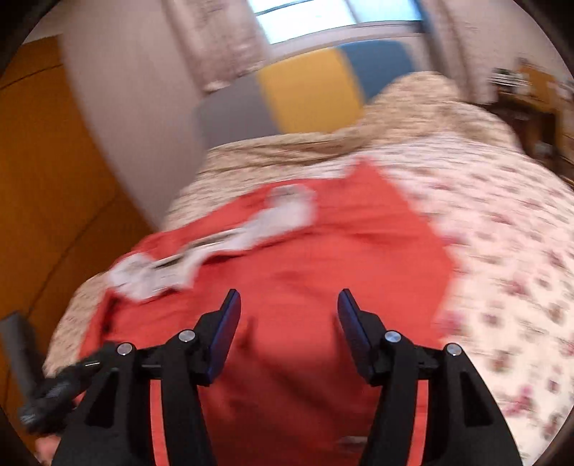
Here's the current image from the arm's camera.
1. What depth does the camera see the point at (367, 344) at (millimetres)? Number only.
79
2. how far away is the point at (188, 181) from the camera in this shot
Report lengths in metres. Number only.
1.412
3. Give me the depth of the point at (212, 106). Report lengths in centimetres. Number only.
86.0
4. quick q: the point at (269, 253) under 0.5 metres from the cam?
Yes.
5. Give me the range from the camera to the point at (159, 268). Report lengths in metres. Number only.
0.373
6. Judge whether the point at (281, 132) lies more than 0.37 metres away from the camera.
Yes.
